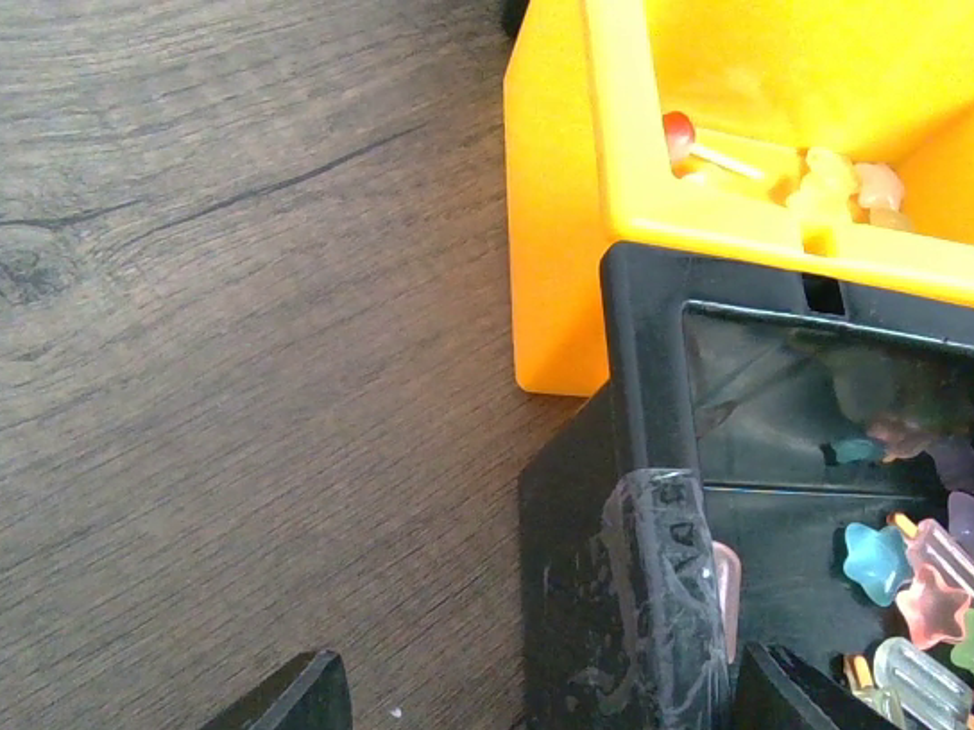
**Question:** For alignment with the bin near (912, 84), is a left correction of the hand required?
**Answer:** No

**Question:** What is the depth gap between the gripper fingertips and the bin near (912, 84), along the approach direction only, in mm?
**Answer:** 158mm

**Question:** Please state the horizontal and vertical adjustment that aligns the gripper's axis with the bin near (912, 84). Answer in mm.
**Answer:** Right: 110mm, up: 79mm

